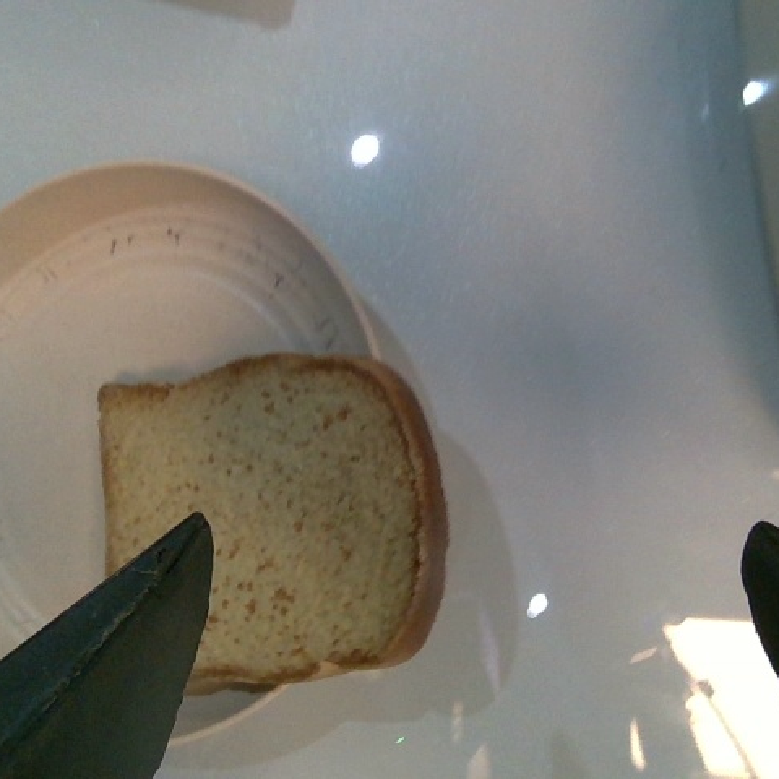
<question>Sweeping sideways from the photo's centre, which direction gets you to the plate seen at (129, 271) before you hit the edge, right or left?</question>
<answer>left</answer>
<question>Would it be wrong to say the part of the plate seen at (129, 271) is in the right half of the picture?</question>
<answer>yes</answer>
